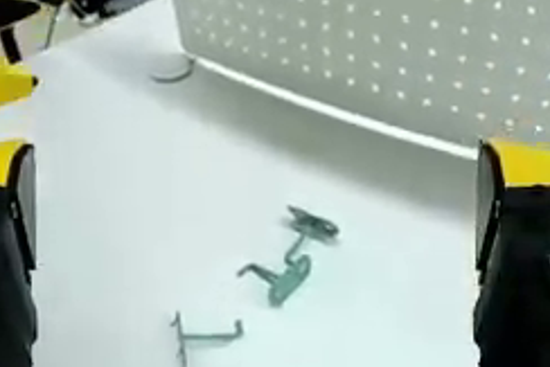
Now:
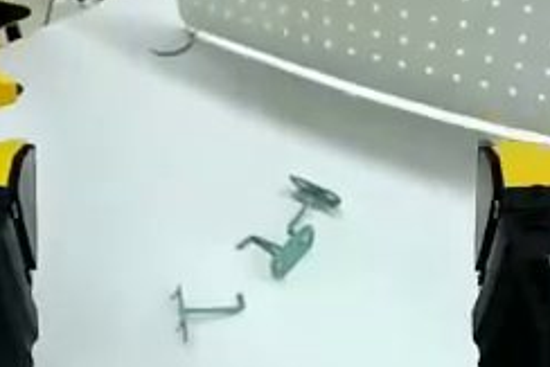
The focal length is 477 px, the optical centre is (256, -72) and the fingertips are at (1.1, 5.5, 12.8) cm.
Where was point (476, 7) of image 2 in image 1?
[475, 41]
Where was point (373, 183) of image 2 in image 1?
[371, 213]
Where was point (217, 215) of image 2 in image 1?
[215, 244]
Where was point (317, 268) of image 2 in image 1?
[315, 296]
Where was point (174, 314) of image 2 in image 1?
[173, 340]
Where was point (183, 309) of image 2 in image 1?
[182, 336]
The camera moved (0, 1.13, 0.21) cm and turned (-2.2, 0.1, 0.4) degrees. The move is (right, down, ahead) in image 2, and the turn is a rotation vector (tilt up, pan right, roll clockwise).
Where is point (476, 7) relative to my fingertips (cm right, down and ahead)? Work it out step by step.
In image 1: (475, 41)
Lens distortion: too large to triangulate
Depth ~ 33.3 cm
Right of the camera ~ 16.8 cm
Down from the camera ~ 6.0 cm
Offset = (right, down, depth) - fingertips = (16.8, 6.0, 33.3) - (1.1, 5.5, 12.8) = (15.7, 0.5, 20.5) cm
Would the fingertips close on that exact spot? no
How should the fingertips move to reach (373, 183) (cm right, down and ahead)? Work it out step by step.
In image 1: (371, 213)
Lens distortion: too large to triangulate
Depth ~ 32.3 cm
Right of the camera ~ 9.0 cm
Down from the camera ~ 19.7 cm
Offset = (right, down, depth) - fingertips = (9.0, 19.7, 32.3) - (1.1, 5.5, 12.8) = (7.9, 14.2, 19.5) cm
Would the fingertips close on that exact spot? no
